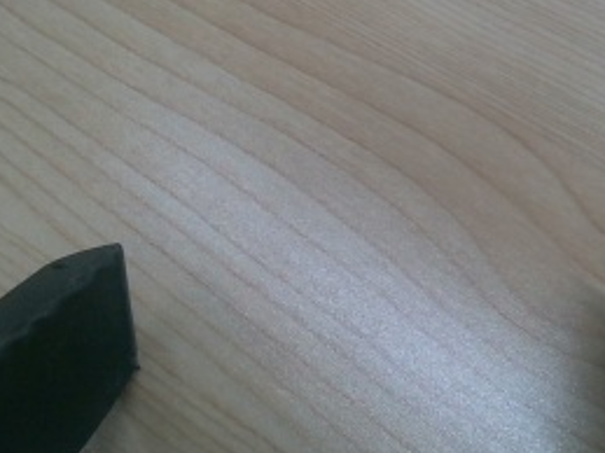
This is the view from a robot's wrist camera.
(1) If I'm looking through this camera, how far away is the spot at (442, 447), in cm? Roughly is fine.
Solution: 9 centimetres
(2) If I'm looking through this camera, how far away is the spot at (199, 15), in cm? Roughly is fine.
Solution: 14 centimetres
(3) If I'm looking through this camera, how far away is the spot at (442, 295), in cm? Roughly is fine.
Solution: 10 centimetres
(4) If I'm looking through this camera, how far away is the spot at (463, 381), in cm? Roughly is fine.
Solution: 9 centimetres
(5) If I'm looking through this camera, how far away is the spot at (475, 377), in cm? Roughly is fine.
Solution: 9 centimetres
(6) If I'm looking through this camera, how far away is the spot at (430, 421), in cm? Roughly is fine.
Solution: 9 centimetres
